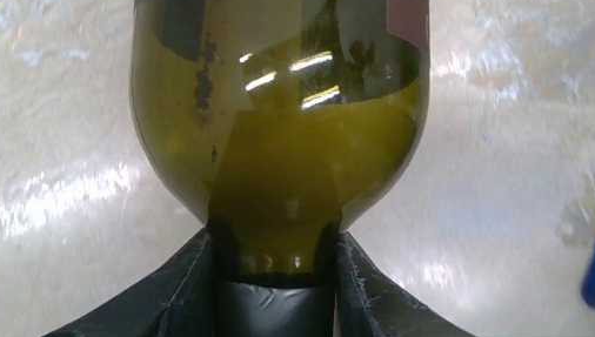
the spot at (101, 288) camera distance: 19.9 cm.
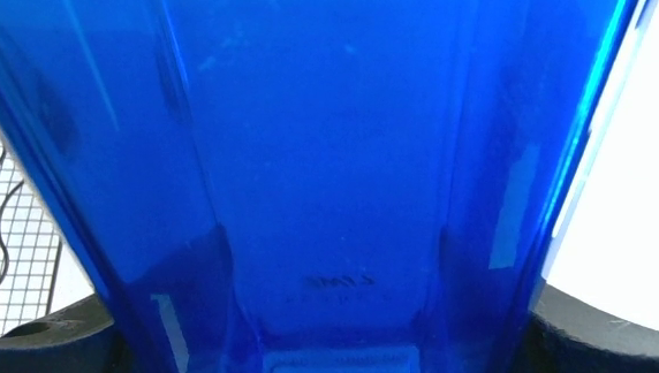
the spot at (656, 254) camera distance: 41.4 cm.
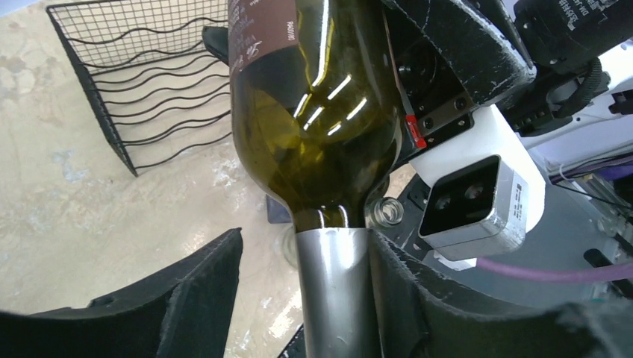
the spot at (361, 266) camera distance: 12.1 cm.
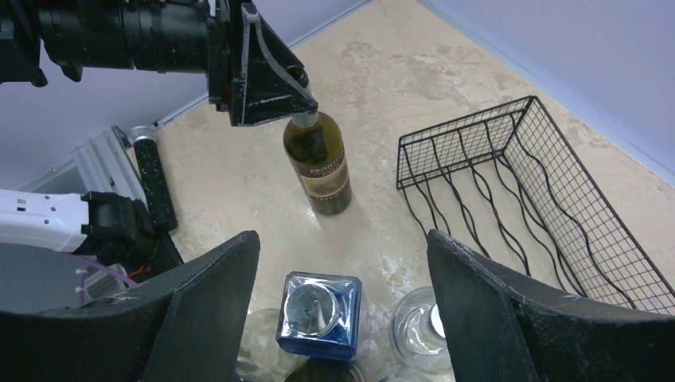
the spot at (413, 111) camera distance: 65.8 cm.
